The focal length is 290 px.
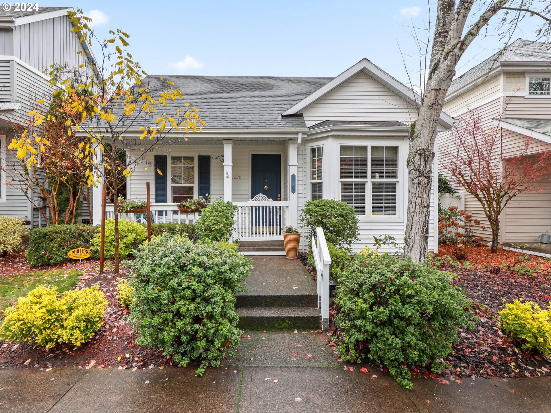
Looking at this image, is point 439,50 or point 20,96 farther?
point 20,96

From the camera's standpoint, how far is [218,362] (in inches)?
110

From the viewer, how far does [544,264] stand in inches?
263

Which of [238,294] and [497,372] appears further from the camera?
[238,294]

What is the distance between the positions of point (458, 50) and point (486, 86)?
882 centimetres

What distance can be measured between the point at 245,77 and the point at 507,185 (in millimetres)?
9389

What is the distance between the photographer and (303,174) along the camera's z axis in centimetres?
779

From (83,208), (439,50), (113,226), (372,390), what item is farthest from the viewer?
(83,208)

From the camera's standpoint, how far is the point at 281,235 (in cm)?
725

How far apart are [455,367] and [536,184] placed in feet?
30.6

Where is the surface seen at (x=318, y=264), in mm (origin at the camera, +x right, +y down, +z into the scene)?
(623, 839, 4188)

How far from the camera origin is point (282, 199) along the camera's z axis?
8.84 meters

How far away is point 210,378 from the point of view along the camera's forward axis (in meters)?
2.72

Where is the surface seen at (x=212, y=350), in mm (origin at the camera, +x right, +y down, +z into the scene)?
(-608, 1395, 2797)

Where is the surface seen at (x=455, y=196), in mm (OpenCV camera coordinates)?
(6503, -369, 10453)

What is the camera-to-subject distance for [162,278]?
2811 mm

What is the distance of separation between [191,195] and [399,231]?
5.97 meters

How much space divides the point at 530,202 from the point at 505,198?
0.76m

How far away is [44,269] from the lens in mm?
6066

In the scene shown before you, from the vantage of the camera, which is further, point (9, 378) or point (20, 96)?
point (20, 96)

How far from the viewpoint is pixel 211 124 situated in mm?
7137

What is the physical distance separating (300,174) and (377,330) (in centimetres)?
545

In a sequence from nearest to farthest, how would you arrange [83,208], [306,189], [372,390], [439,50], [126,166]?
[372,390], [439,50], [126,166], [306,189], [83,208]
